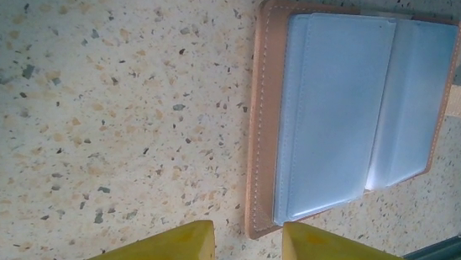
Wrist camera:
Query: What move in the plane perpendicular to the gripper's axis makes the tool tip face the card holder @ (353, 110) head-on?
Result: right 5.0 centimetres, up 0.5 centimetres
Query: what's the forward distance to the card holder @ (353, 110) from the fingertips along the gripper's axis
Result: 7.5 centimetres
